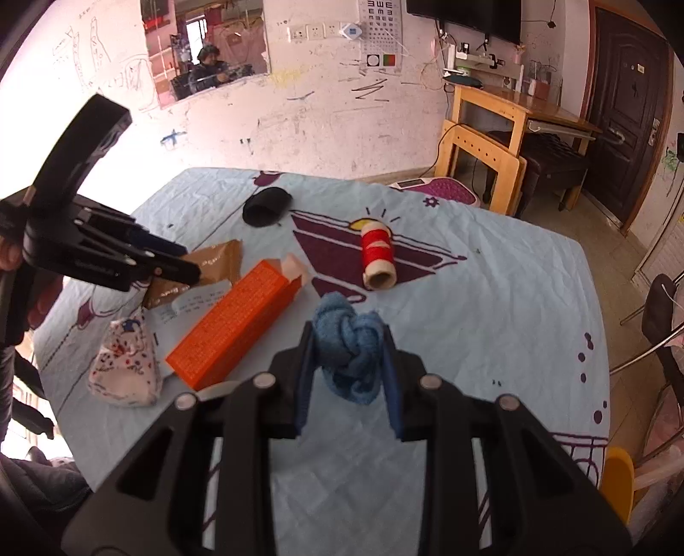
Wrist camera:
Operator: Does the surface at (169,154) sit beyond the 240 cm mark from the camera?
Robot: no
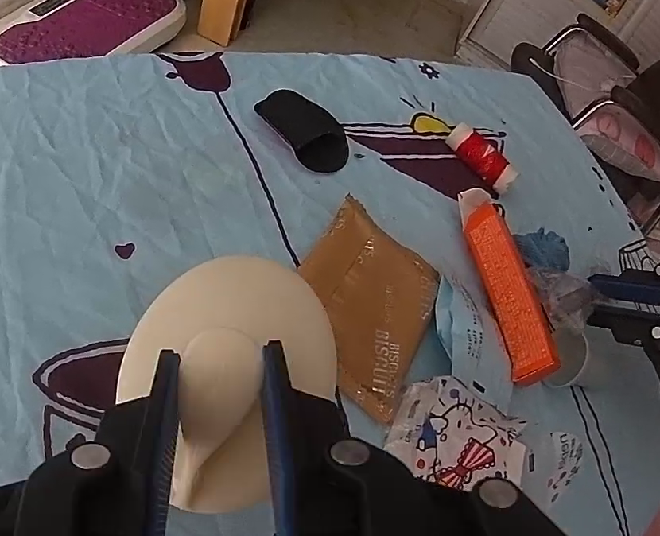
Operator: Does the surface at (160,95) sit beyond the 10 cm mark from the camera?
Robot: yes
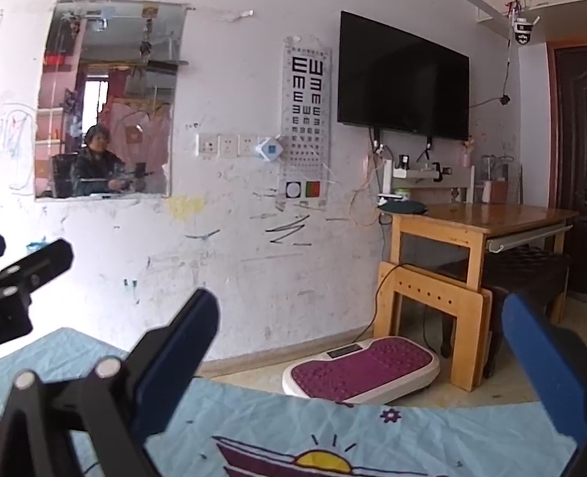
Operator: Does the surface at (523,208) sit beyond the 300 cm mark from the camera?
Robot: no
